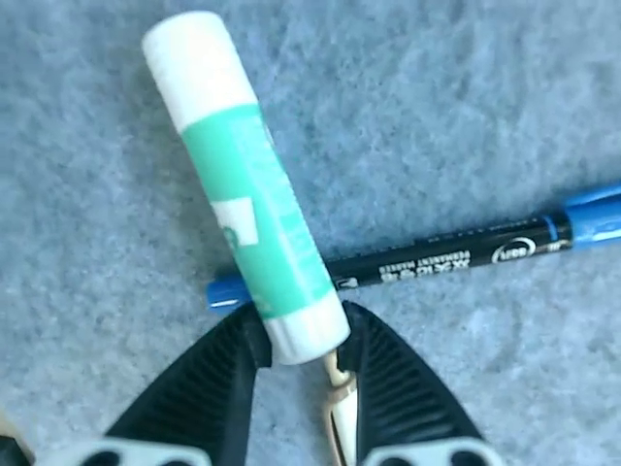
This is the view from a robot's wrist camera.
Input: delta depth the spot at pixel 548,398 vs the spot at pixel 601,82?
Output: 1.0 inches
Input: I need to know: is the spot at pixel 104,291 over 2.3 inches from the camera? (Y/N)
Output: Y
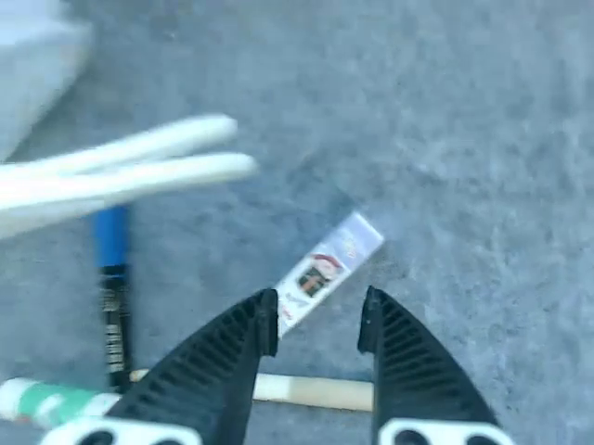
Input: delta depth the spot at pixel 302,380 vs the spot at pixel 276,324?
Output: 2.2 inches
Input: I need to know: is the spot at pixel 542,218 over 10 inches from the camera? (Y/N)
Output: N
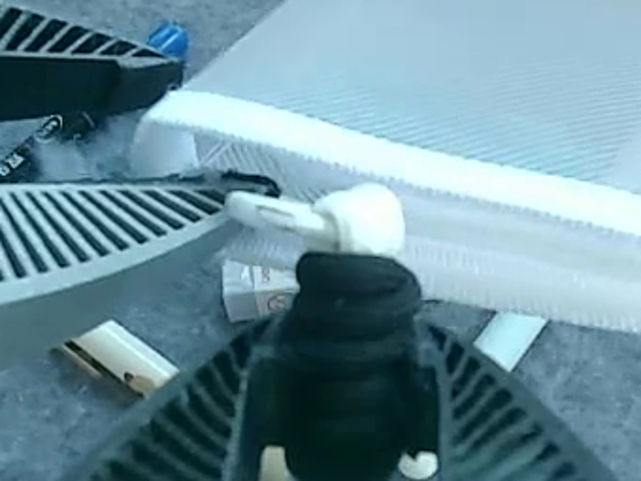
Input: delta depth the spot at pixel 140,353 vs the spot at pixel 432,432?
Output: 4.4 inches
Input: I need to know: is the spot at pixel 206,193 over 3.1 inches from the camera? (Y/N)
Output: Y
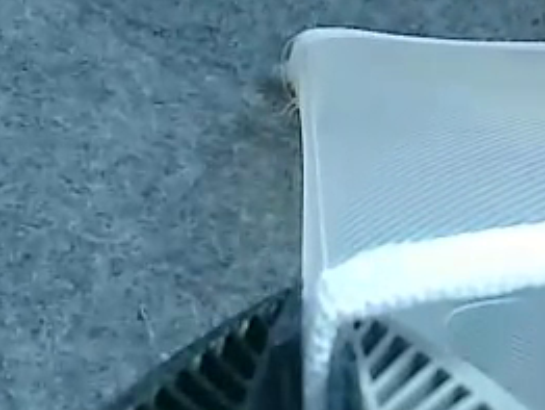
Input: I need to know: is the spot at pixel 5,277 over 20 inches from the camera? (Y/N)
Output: N
